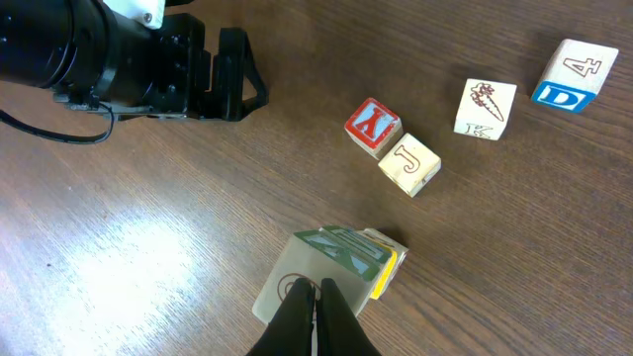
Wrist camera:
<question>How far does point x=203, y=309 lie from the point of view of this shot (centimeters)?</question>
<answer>28.2 cm</answer>
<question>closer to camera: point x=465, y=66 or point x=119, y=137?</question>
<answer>Point x=465, y=66</answer>
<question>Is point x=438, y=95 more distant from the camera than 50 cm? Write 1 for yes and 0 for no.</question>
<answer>0</answer>
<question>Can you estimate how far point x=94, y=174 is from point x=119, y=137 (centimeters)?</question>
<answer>5.1 cm</answer>
